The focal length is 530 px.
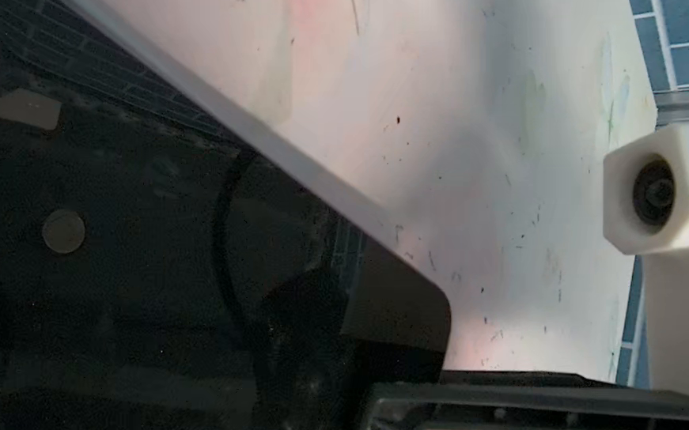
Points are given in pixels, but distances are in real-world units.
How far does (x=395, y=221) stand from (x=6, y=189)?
0.428 feet

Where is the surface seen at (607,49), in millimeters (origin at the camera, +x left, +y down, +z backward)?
(-185, -107, -432)

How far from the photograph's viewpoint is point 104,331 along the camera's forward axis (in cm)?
9.8

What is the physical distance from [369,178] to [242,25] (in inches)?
2.57

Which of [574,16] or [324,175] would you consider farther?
[574,16]

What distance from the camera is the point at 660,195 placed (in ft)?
0.493

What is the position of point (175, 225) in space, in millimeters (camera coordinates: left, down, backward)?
(38, 3, -112)

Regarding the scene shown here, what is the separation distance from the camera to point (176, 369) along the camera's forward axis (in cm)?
11.3

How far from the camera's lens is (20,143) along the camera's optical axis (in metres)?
0.086

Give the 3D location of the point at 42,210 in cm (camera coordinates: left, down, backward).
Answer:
(5.4, -0.1, -8.9)

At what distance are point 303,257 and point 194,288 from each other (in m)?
0.038

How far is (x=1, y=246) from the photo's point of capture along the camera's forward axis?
0.083 m

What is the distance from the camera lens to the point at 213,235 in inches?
4.76

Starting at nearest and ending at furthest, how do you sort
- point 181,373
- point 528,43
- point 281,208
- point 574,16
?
point 181,373 < point 281,208 < point 528,43 < point 574,16

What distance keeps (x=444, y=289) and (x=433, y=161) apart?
0.170ft

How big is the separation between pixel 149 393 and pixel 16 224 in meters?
0.043

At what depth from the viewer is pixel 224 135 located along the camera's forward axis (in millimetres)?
124

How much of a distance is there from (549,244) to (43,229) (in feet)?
1.038

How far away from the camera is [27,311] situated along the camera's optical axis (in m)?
0.086

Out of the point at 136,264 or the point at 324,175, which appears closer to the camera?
the point at 136,264

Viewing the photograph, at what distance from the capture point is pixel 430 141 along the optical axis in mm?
211

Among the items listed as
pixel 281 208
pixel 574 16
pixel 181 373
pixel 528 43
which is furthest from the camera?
pixel 574 16

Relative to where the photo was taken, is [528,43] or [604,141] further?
[604,141]
